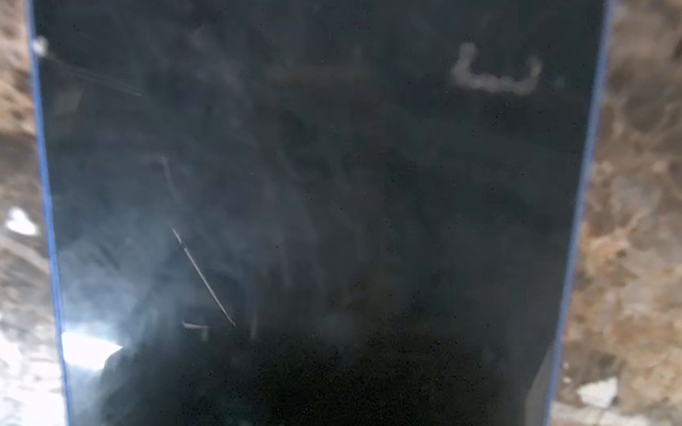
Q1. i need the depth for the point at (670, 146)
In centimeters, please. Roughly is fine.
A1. 10 centimeters

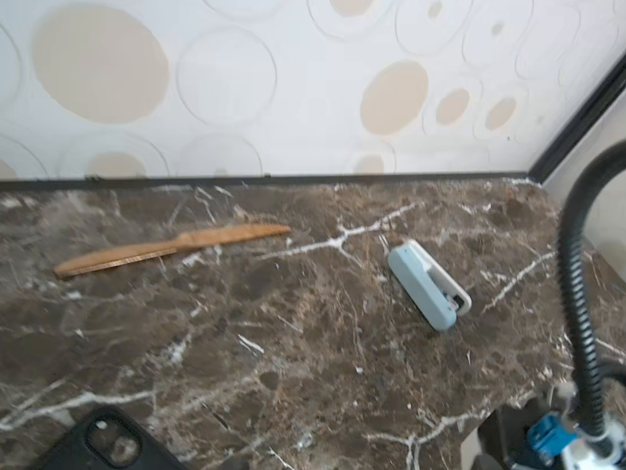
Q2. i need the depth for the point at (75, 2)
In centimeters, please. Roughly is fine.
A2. 34 centimeters

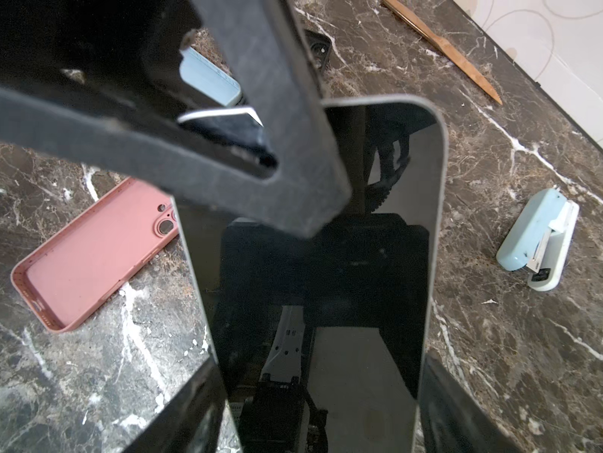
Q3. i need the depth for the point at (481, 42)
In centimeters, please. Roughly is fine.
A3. 34 centimeters

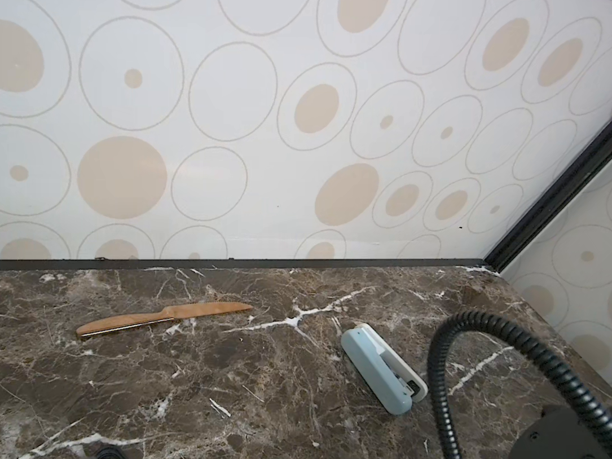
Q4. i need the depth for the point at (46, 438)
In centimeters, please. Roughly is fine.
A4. 27 centimeters

